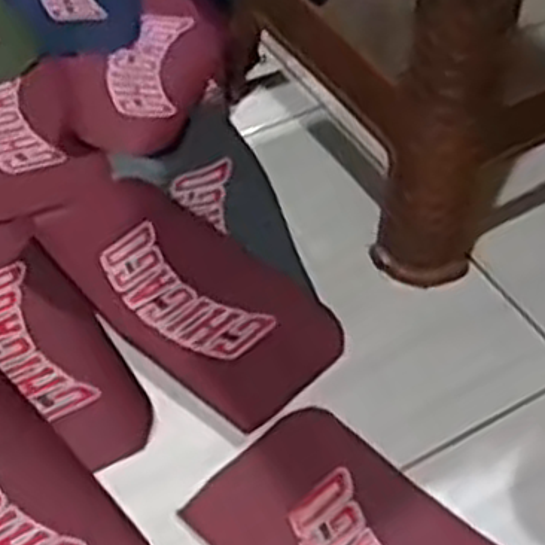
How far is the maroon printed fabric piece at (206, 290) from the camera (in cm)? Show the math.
Edges: (71, 201), (305, 387)
Actual size ≈ 26.6 cm
Size in the image = √((305 - 71)² + (387 - 201)²) = 299 px
Focal length ≈ 1050 px
Distance = focal length · actual size / size in the image = 1050 · 26.6 / 299 = 93.4 cm
